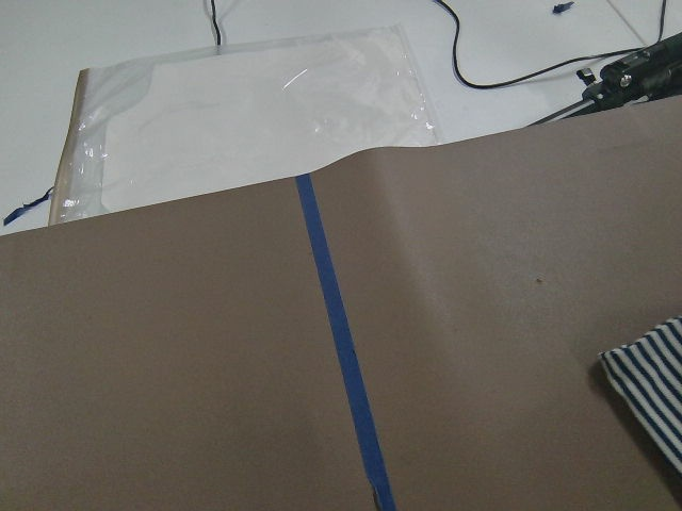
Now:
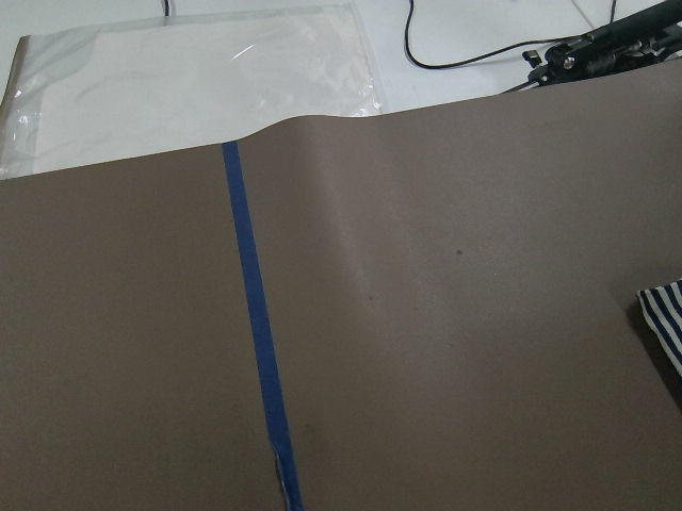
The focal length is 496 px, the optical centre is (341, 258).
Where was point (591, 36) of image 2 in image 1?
[647, 53]
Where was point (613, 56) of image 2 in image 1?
[668, 72]
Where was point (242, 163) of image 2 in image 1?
[317, 197]
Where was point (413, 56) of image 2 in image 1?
[463, 77]
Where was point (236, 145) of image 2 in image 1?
[309, 178]
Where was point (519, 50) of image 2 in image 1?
[570, 67]
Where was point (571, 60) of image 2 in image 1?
[628, 77]
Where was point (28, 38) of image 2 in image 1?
[87, 72]
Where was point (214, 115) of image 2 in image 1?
[271, 142]
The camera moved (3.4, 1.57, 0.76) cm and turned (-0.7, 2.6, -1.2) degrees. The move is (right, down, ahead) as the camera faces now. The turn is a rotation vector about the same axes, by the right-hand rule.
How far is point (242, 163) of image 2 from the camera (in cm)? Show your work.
Match in image 1: (317, 197)
Lens distortion: small
With the camera's turn undone = (317, 197) rotated by (0.7, -2.6, 1.2) degrees = (296, 190)
Disparity in x = 296 − 242 = 54 px
Pixels from centre = 296 − 341 = -45 px
Depth = (focal length × move right − pixels from centre × move ahead) ÷ disparity = (496 × 3.4 − (-45) × 0.76) ÷ 54 = (1686.4 − (-34.2)) ÷ 54 = 1720.6 ÷ 54 = 31.9 cm
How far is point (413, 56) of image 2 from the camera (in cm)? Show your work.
Match in image 1: (463, 77)
Lens distortion: small
With the camera's turn undone = (463, 77) rotated by (0.7, -2.6, 1.2) degrees = (444, 74)
Disparity in x = 444 − 413 = 31 px
Pixels from centre = 444 − 341 = 103 px
Depth = (focal length × move right − pixels from centre × move ahead) ÷ disparity = (496 × 3.4 − 103 × 0.76) ÷ 31 = (1686.4 − 78.28) ÷ 31 = 1608.12 ÷ 31 = 51.9 cm
